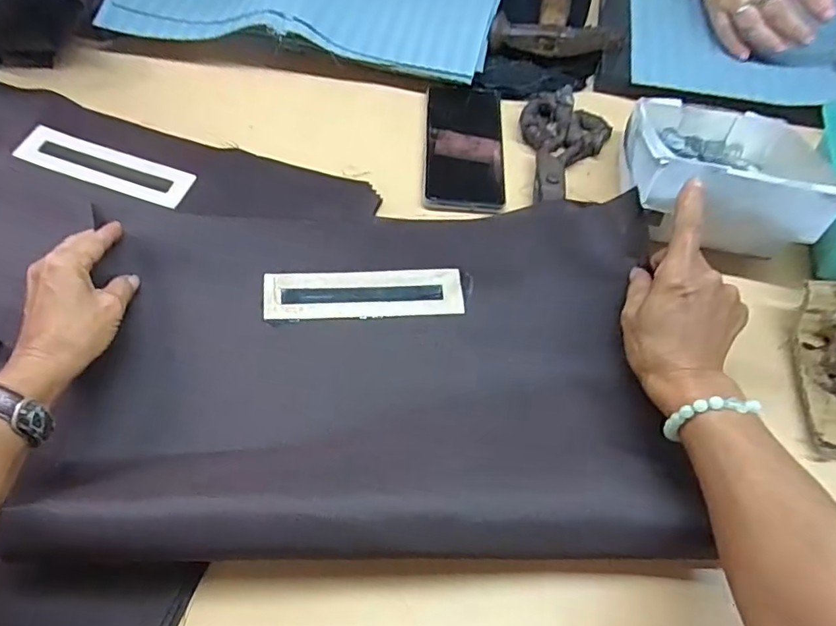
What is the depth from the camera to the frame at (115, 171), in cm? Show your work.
Edge pixels: (23, 141), (187, 193)
Actual span across the view ≈ 15.1 cm
Span in the image = √((187 - 23)² + (193 - 141)²) = 172 px
Focal length ≈ 520 px
Depth = focal length × actual span / span in the image = 520 × 15.1 / 172 = 45.7 cm
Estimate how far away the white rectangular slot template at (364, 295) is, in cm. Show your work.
Edge pixels: (263, 298), (463, 292)
Actual span across the view ≈ 16.1 cm
Span in the image = √((463 - 263)² + (298 - 292)²) = 200 px
Depth = focal length × actual span / span in the image = 520 × 16.1 / 200 = 41.9 cm
